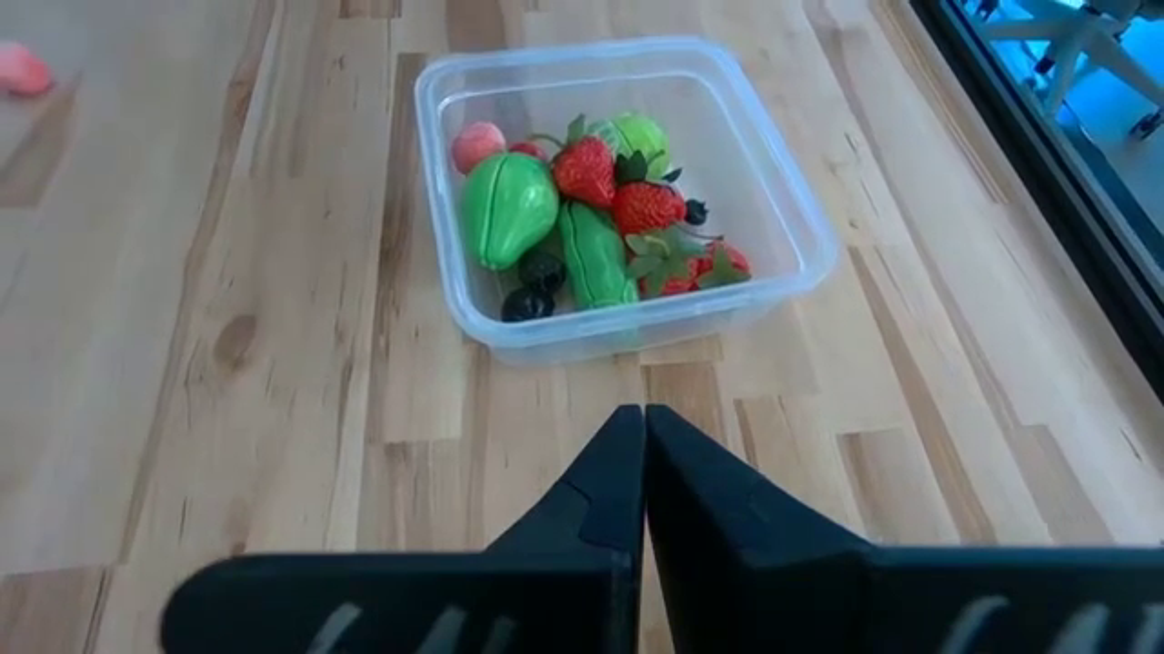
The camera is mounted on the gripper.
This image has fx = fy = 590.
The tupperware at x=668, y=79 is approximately 17 cm in width.
